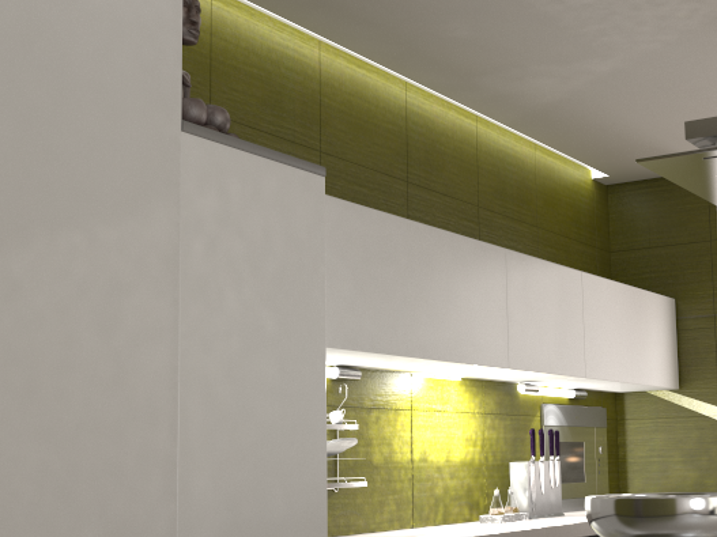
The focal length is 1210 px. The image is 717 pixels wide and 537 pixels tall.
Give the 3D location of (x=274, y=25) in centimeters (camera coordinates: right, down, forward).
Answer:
(-26, -76, 386)

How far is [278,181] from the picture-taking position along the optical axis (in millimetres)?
3033

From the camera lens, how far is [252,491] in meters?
2.83

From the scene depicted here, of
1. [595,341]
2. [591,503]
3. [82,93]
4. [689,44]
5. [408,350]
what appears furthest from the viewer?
[595,341]

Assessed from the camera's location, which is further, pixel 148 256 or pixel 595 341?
pixel 595 341

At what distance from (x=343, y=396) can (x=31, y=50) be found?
182 cm

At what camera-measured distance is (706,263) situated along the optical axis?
5586 mm

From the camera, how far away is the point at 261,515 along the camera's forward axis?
2.85m

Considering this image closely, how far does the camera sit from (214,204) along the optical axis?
112 inches

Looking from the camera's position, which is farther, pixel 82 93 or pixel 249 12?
pixel 249 12

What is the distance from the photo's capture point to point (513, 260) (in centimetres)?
431

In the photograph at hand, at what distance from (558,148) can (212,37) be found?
2.09 m

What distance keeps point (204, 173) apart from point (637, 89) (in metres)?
2.15

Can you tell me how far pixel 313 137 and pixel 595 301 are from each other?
60.4 inches

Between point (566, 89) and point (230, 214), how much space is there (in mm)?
1944

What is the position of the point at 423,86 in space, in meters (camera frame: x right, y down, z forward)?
(0.24, -0.66, 4.39)

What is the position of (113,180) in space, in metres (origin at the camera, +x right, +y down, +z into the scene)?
(-0.50, -0.18, 2.58)

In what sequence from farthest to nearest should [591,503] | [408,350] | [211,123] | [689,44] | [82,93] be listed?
[689,44], [408,350], [211,123], [82,93], [591,503]

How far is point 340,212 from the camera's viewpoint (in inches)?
136

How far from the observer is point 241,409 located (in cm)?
283

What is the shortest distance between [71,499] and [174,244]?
1.99 feet

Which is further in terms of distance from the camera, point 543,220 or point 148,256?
point 543,220

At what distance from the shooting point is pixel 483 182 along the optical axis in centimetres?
488
